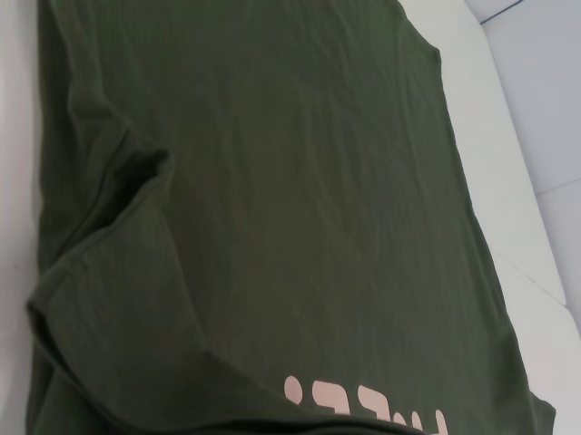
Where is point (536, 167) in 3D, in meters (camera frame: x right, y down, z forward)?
(0.409, -0.088, 0.906)

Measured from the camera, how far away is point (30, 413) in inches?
6.51

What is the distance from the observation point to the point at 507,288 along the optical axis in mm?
602

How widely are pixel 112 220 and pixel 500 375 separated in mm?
381

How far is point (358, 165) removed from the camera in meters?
0.406

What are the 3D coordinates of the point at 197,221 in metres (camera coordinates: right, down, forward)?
(-0.039, 0.000, 0.248)

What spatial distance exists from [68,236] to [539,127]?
89.4cm

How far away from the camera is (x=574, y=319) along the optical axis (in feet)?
2.617

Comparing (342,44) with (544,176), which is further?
(544,176)

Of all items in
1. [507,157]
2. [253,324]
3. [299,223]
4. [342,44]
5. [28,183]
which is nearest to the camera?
[28,183]

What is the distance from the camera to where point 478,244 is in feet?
1.823

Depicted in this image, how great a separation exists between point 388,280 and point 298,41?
184mm

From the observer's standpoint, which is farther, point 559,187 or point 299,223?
point 559,187

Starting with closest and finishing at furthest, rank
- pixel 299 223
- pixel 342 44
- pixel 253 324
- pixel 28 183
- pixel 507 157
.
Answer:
pixel 28 183 < pixel 253 324 < pixel 299 223 < pixel 342 44 < pixel 507 157

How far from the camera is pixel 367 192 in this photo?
0.402 metres

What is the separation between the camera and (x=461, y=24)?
0.907 metres

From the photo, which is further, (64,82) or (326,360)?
(326,360)

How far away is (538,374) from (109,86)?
0.524 m

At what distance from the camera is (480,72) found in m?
0.886

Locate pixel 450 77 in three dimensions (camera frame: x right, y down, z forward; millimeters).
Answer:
(218, -189, 729)

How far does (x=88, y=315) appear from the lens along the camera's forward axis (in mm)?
183

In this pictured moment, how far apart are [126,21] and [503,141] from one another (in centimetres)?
70.5

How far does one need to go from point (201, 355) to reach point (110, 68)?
129 millimetres
